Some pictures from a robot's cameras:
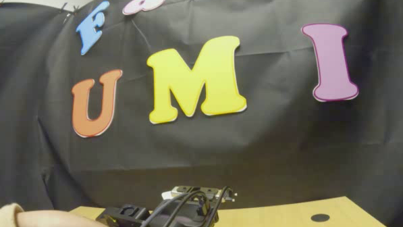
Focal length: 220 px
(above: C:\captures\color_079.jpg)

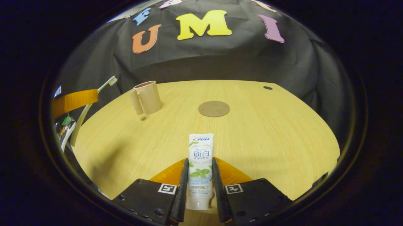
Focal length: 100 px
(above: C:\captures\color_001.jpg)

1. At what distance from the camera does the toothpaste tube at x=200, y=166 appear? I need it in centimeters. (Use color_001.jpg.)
roughly 12.5 cm
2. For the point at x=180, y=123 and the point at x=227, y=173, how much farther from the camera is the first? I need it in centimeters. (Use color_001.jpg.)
roughly 15.9 cm
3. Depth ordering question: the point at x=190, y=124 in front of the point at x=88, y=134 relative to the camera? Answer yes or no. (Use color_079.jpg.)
yes
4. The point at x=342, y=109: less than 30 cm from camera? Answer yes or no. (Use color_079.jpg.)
no
